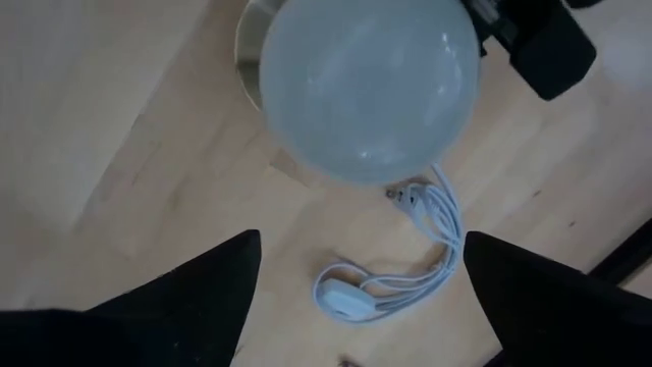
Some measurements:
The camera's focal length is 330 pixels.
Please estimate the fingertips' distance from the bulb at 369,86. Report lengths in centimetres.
4.9cm
